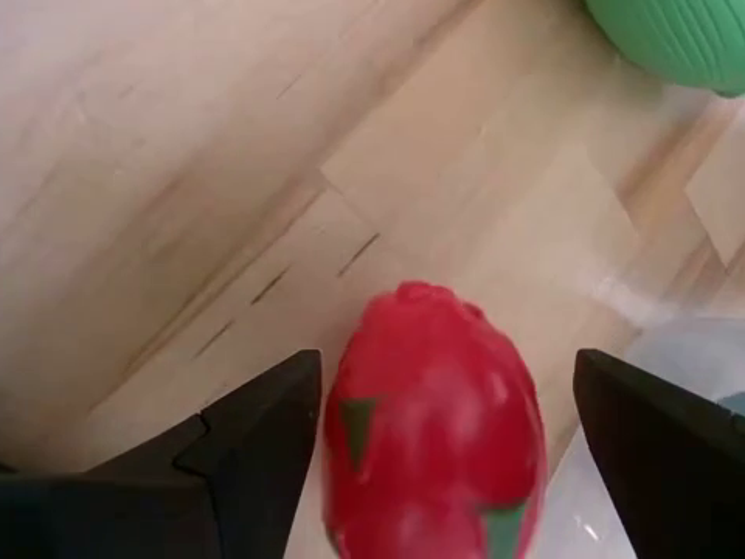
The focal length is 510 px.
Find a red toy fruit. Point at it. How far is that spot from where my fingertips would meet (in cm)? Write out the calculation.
Where the fingertips would meet: at (459, 369), depth ≈ 10.9 cm
Red toy fruit: at (435, 463), depth ≈ 8.6 cm
Ahead = object depth - fingertip depth = 8.6 - 10.9 = -2.3 cm
Right of the fingertips ≈ -0.6 cm
Down from the fingertips ≈ 1.2 cm
Distance = √(ahead² + right² + down²) = √((-2.3)² + (-0.6)² + 1.2²) = 2.7 cm
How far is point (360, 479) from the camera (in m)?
0.09
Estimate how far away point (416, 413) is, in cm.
8.7
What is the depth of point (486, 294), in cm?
14.0
